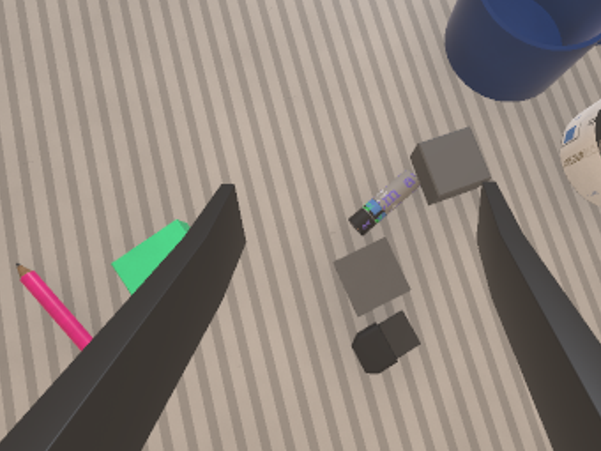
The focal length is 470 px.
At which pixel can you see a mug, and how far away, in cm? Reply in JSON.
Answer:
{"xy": [541, 2], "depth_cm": 30.3}

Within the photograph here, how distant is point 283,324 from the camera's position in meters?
0.30

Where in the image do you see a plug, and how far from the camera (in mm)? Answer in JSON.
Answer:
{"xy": [384, 343], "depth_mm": 281}

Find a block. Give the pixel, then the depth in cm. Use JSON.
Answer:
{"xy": [372, 276], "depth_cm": 26.8}

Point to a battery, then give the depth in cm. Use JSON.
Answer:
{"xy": [384, 202], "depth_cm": 29.1}

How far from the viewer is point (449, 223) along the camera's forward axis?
300mm

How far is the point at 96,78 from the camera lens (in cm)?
33.0

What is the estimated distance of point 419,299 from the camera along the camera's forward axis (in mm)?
297

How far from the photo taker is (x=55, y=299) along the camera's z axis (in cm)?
30.9

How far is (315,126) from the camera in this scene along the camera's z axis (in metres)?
0.31

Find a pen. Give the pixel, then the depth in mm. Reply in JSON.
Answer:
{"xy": [53, 306], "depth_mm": 307}

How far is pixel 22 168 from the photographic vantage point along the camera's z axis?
327mm
